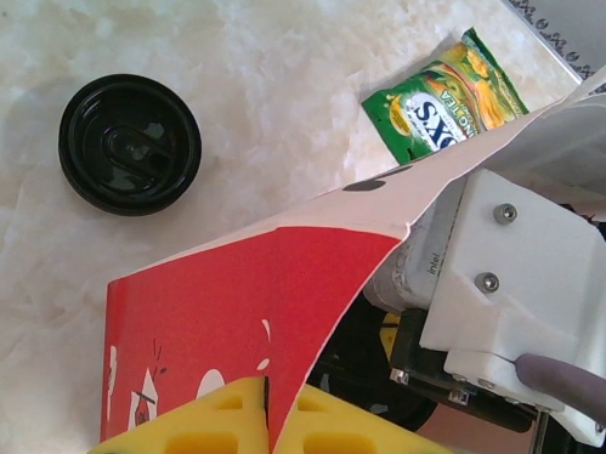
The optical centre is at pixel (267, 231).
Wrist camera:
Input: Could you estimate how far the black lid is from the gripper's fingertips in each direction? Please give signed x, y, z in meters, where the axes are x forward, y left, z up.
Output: [0.227, 0.095, 0.100]
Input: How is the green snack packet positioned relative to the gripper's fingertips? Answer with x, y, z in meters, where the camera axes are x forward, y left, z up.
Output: [0.336, -0.174, 0.156]
